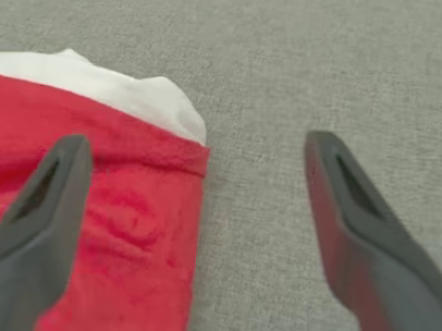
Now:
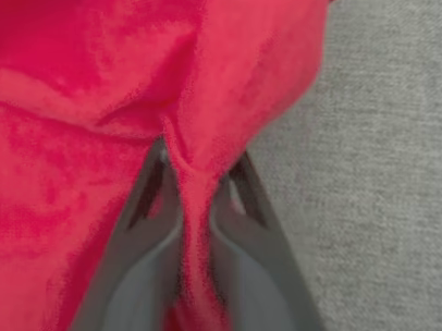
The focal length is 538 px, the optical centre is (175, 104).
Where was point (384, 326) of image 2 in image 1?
out of view
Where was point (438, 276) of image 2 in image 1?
out of view
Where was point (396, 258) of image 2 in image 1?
out of view
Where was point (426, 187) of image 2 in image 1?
out of view
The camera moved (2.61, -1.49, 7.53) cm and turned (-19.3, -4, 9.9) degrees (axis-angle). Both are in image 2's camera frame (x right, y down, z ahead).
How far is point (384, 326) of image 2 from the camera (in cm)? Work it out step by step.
Match in image 1: out of view, so can't triangulate
Depth ≈ 12.1 cm
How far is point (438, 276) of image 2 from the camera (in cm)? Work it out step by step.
Match in image 1: out of view, so can't triangulate
Depth ≈ 12.2 cm
